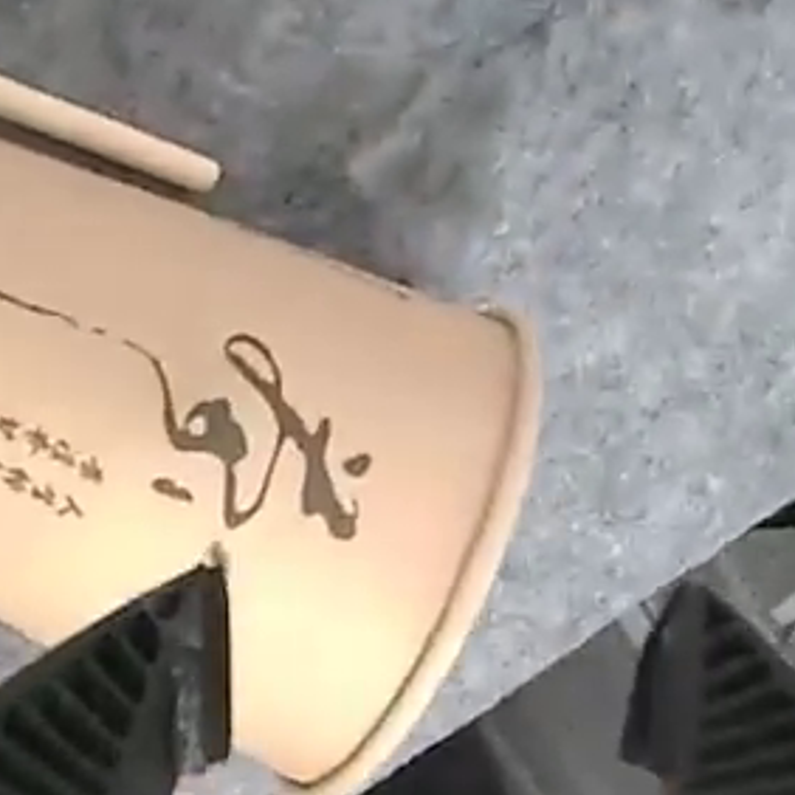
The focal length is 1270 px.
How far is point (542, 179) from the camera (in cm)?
21.3
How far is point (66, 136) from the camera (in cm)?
19.1
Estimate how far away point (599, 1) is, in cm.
20.8
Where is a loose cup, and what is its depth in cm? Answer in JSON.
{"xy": [128, 435], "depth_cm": 14.3}
